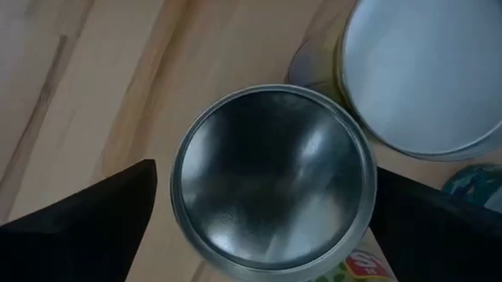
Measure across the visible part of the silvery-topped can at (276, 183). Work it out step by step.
Real size: about 6.3 cm
Edge pixels: (170, 183), (376, 183)
Size in the image = 376 - 170 = 206 px
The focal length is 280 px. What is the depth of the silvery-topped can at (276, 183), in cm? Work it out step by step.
Depth = focal length * real size / size in the image = 280 * 6.3 / 206 = 8.6 cm
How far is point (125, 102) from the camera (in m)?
0.187
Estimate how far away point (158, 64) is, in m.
0.185
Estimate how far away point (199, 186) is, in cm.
8.8
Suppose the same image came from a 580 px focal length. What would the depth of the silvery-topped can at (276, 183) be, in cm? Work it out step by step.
Depth = focal length * real size / size in the image = 580 * 6.3 / 206 = 17.7 cm
